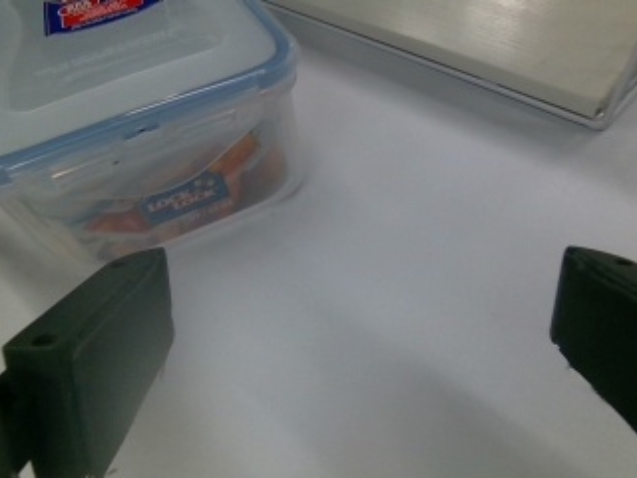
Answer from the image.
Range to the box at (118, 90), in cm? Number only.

15.1

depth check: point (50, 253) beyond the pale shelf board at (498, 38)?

no

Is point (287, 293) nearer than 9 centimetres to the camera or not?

no

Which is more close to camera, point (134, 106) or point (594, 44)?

point (134, 106)

